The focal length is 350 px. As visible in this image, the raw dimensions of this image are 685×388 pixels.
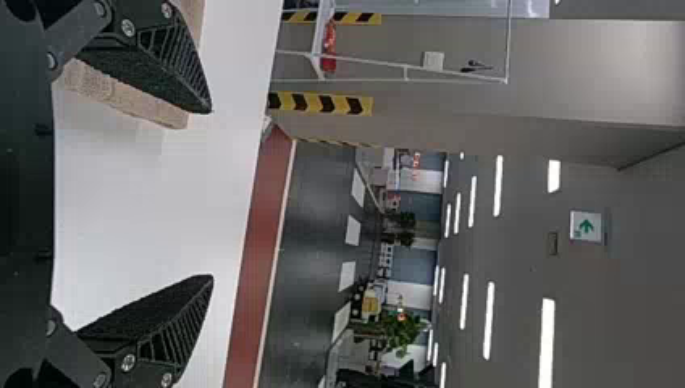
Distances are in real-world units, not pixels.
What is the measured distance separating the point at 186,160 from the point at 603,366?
11.330 ft

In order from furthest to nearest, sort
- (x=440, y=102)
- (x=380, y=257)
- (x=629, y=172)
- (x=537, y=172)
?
1. (x=380, y=257)
2. (x=537, y=172)
3. (x=629, y=172)
4. (x=440, y=102)

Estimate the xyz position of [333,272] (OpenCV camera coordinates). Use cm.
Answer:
(-23.5, 133.8, 588.3)

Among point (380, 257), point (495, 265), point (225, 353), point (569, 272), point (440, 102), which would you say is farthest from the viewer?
point (380, 257)

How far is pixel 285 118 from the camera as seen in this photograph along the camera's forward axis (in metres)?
2.661

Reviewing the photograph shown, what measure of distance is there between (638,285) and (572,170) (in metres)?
1.461

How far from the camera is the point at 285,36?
98.17 inches

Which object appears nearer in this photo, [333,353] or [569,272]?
[569,272]

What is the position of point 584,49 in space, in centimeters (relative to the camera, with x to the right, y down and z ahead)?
(146.3, -88.6, 215.1)

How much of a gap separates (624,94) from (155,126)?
254.7cm

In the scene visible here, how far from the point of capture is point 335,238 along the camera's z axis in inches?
228.13

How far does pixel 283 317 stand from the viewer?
3.501 metres

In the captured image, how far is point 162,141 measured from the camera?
16.31 inches

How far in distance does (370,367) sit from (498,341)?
3452mm

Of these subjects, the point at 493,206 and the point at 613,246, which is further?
the point at 493,206

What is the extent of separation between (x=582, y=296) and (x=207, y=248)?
3.577 meters

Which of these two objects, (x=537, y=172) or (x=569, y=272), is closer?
(x=569, y=272)

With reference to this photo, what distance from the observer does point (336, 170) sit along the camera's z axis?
5364mm

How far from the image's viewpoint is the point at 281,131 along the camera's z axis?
9.862 feet

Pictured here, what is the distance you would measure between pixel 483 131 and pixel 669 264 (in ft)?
4.590

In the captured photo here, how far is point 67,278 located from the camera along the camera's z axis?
312 millimetres

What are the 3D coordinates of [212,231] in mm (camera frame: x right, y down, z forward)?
(-210, 61, 544)

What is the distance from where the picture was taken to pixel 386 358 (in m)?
9.073
